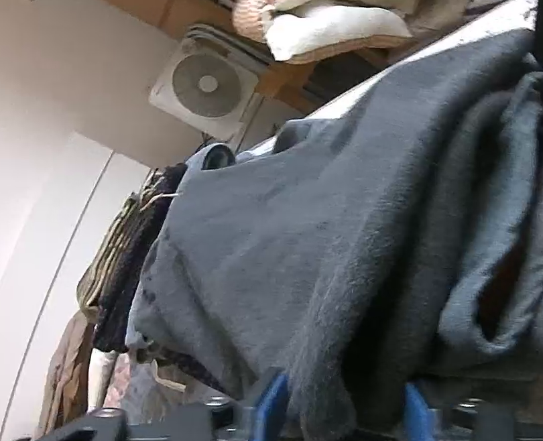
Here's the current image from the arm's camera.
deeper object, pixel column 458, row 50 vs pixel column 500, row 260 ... Pixel column 458, row 50
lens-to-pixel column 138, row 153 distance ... 66.7 inches
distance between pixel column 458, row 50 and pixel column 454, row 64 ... 0.5 inches
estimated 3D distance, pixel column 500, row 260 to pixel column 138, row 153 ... 66.0 inches
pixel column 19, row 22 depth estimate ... 61.9 inches
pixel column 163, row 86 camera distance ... 62.5 inches
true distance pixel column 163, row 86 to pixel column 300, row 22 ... 28.5 inches
